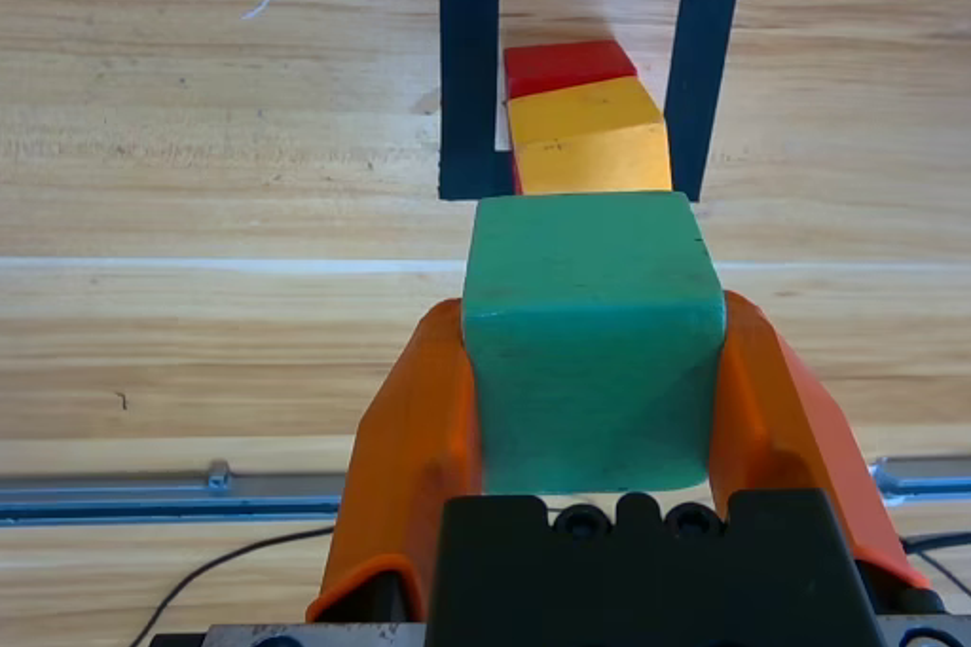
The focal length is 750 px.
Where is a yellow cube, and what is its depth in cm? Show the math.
Pixel: (590, 139)
Opposite edges: (512, 142), (664, 131)
Span in pixels = √((664 - 512)² + (142 - 131)²) = 152 px
Actual span ≈ 4.0 cm
Distance from the camera = focal length · actual span / span in pixels = 750 · 4.0 / 152 = 19.7 cm
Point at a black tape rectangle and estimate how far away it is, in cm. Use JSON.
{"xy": [469, 29], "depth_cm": 25.5}
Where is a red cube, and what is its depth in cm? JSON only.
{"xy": [566, 65], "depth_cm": 23.7}
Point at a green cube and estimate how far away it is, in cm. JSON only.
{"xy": [590, 338], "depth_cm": 11.6}
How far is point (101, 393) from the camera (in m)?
0.317
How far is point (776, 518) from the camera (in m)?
0.078
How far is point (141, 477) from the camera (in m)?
0.343
